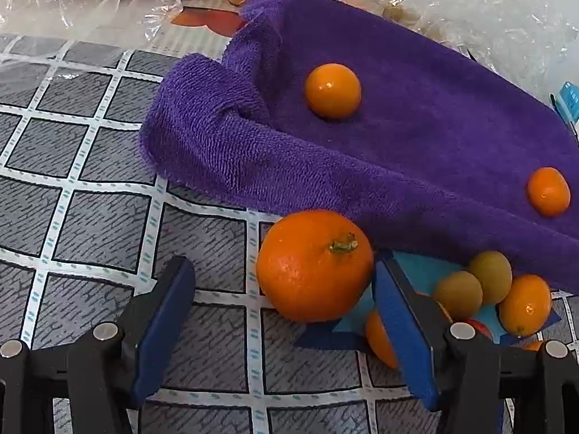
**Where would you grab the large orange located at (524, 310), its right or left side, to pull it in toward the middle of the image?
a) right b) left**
b

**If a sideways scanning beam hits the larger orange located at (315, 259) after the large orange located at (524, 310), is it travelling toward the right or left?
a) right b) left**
b

